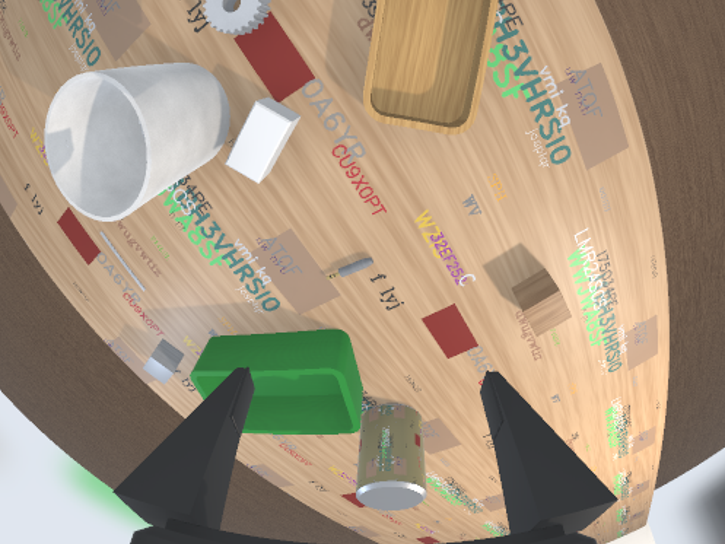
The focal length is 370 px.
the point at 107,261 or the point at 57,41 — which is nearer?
the point at 57,41

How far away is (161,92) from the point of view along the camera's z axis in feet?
0.570

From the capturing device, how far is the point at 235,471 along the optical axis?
7.779ft

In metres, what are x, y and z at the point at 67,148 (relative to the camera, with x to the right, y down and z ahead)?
(-0.196, -0.077, 0.182)

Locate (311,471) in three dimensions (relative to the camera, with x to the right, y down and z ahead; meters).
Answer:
(-0.079, 0.312, 0.521)

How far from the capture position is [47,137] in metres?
0.161

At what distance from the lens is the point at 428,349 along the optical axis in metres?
0.370

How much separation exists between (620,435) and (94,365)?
258.3 cm

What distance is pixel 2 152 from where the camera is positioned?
0.906 ft

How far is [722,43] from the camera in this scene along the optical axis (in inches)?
30.52

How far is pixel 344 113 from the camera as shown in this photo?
10.08 inches

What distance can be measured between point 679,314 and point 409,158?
2.037m

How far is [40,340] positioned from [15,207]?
8.040 feet

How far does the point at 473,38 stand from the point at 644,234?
0.245 meters

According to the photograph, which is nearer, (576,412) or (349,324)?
(349,324)

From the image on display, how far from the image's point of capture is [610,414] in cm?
43.4

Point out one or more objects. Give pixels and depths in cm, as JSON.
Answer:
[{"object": "block", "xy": [261, 139], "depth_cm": 23.7}, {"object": "tray", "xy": [431, 37], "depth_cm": 22.0}, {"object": "mug", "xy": [113, 134], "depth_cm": 22.8}, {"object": "plug", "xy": [352, 267], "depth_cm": 31.5}, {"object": "gear", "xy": [226, 2], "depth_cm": 20.1}, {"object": "cube", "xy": [541, 302], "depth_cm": 29.0}]
